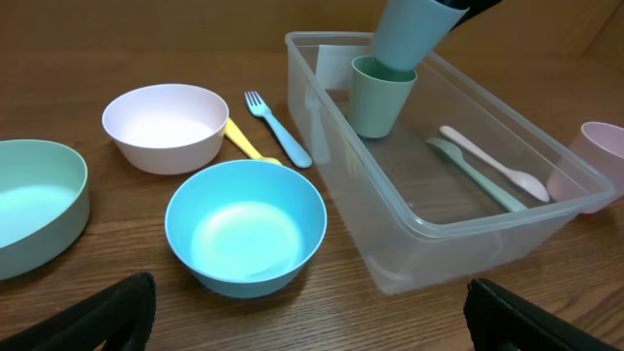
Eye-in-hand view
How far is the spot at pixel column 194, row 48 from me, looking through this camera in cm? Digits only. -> 55.2
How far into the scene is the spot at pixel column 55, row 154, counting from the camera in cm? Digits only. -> 26.8
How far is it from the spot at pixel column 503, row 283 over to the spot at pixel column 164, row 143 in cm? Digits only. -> 36.5
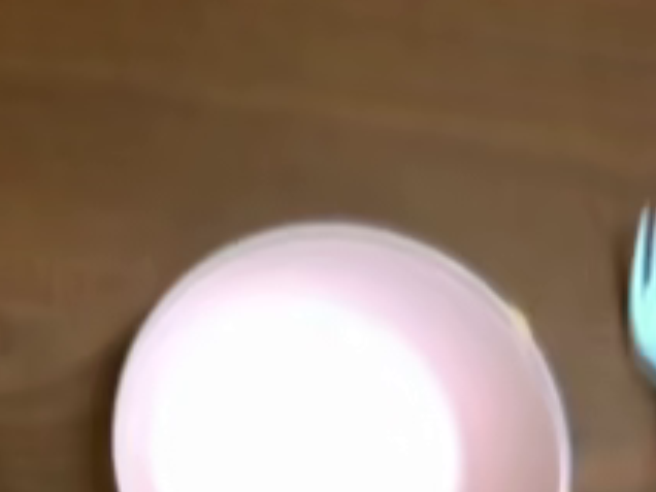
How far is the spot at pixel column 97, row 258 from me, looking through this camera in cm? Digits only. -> 32.6
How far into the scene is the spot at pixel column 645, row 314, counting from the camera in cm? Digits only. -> 35.1
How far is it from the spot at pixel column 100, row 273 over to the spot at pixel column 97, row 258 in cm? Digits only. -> 0.5
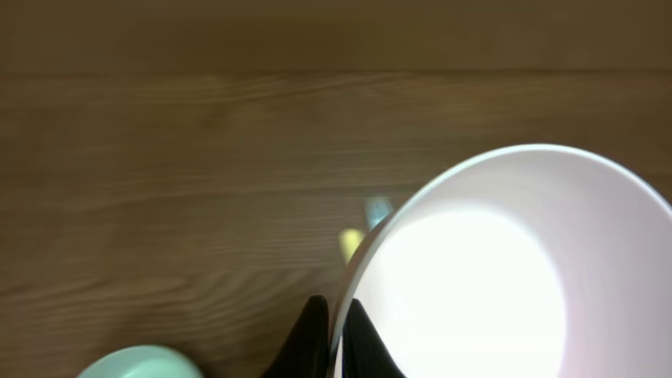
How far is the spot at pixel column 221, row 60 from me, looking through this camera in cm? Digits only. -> 42.3
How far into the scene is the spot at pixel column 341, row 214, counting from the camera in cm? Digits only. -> 38.2
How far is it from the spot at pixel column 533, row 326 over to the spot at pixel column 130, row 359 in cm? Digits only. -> 31.2
